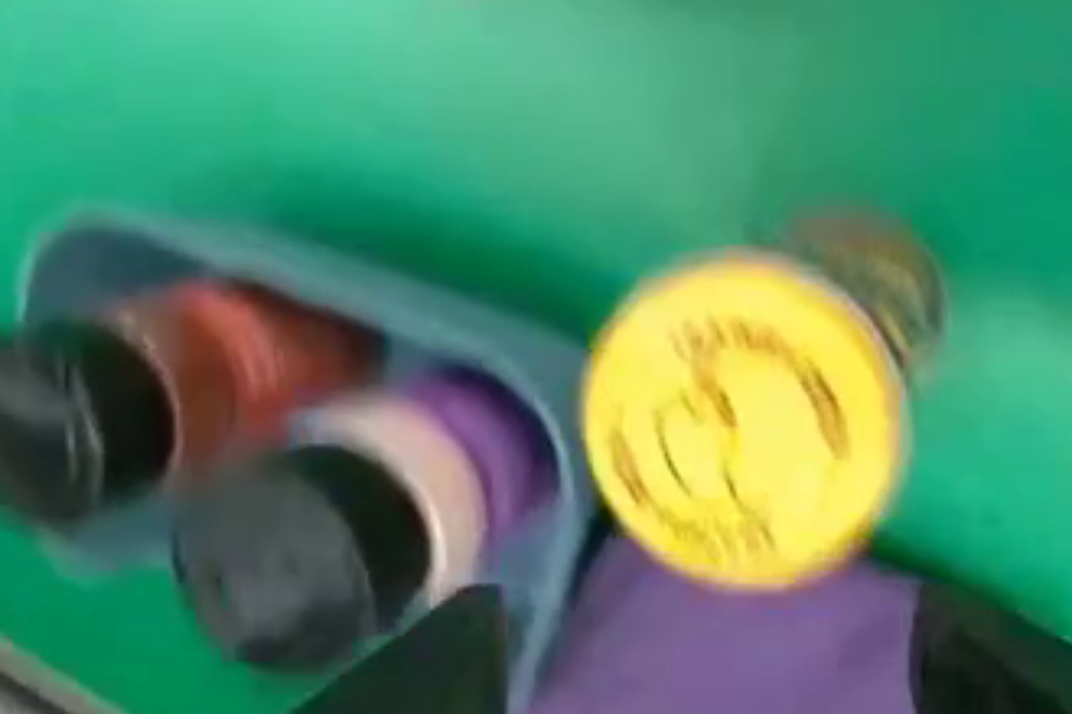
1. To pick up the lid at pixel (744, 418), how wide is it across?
The breadth of the lid at pixel (744, 418) is about 51 mm.
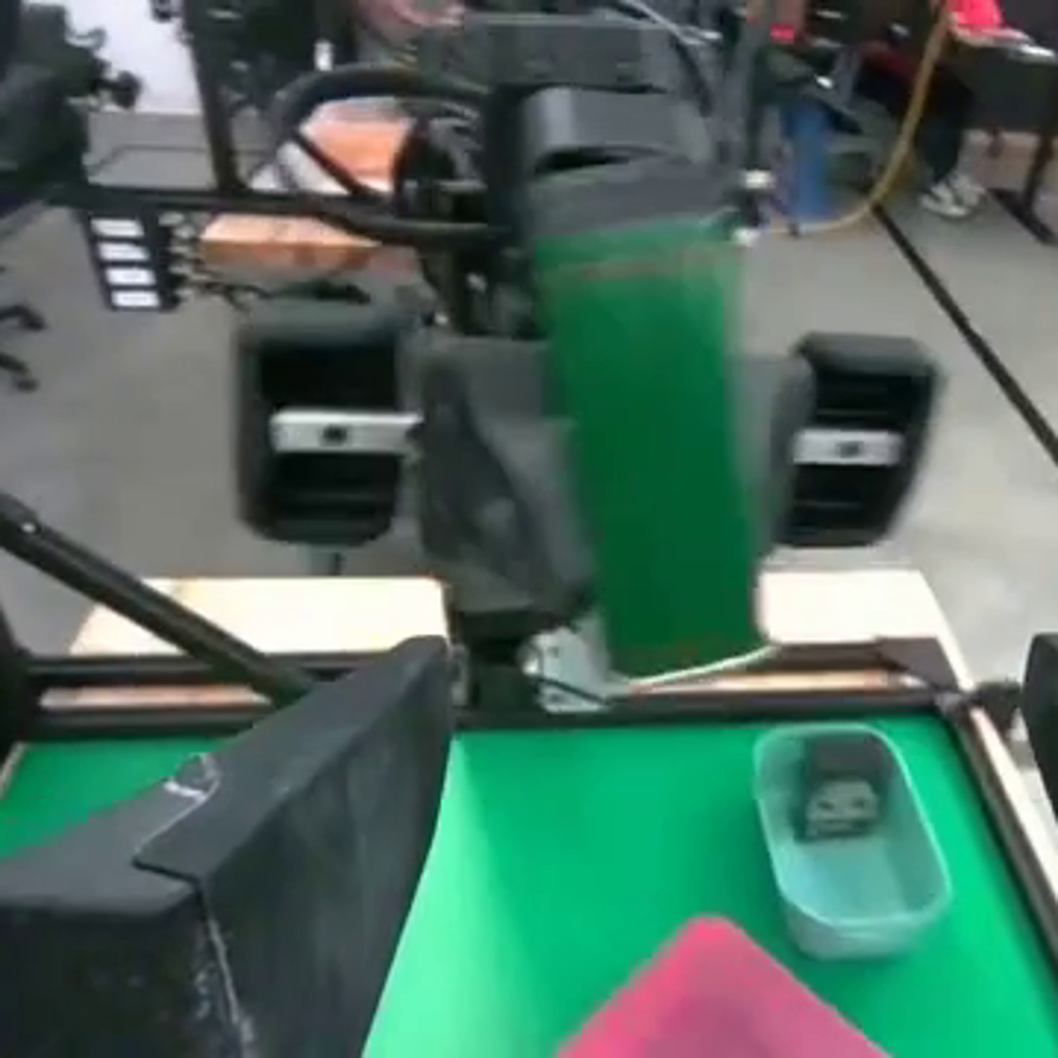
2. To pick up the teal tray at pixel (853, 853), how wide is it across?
The breadth of the teal tray at pixel (853, 853) is about 116 mm.
